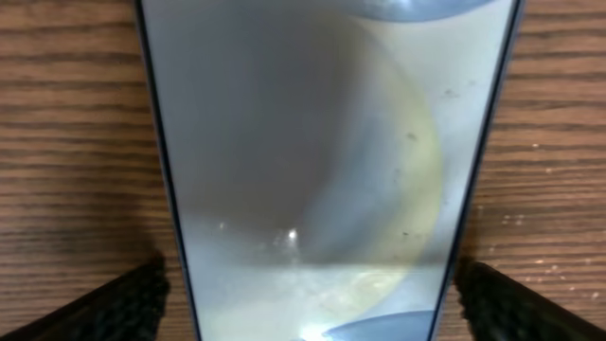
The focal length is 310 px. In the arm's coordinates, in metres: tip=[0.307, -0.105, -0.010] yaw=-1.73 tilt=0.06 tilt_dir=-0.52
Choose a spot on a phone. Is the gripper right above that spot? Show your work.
Phone: at (325, 98)
Going straight down, the gripper lands at: (300, 279)
Gap right in the image ≈ 0.005 m
Gap up in the image ≈ 0.057 m
Image right, in the arm's axes = (cos(yaw), sin(yaw)) = (cos(-1.73), sin(-1.73)) = (-0.159, -0.987)
Image up, in the arm's axes = (-sin(yaw), cos(yaw)) = (0.987, -0.159)
Move = gap right · image right + gap up · image up = 0.005 · (-0.159, -0.987) + 0.057 · (0.987, -0.159) = (0.055, -0.014) m
New position = tip + move = (0.307, -0.105) + (0.055, -0.014) = (0.362, -0.119) m
Length of the move = √(0.055² + (-0.014)²) = 0.057 m
Lined up (within 0.02 m)? 0.057 ≥ 0.02, so no
